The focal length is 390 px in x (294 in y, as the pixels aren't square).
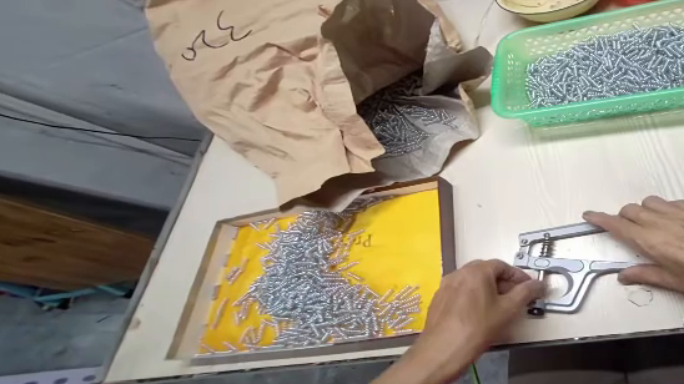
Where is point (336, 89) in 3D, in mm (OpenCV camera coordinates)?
(-6, -135, 427)

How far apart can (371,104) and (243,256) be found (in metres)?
0.32

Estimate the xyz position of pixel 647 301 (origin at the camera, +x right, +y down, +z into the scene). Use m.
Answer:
(0.241, 0.129, 0.273)

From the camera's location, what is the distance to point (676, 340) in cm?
38.9

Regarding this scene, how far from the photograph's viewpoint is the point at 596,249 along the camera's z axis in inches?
12.63

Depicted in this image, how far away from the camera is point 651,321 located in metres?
0.27

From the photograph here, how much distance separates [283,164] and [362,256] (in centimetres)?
23.1

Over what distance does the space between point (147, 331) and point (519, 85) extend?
2.132ft

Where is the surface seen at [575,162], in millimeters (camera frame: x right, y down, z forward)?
(235, -40, 373)

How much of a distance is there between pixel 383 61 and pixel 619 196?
36.0cm

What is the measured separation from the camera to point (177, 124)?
1421mm

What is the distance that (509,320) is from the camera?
286 mm

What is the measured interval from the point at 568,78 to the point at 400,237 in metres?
0.32

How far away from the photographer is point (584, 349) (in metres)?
0.43

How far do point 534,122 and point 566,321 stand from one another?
27.7cm

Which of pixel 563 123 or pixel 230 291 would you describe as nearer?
pixel 563 123

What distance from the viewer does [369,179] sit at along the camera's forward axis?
0.54 meters

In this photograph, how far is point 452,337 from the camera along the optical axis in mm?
264

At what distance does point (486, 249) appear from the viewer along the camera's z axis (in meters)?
0.40
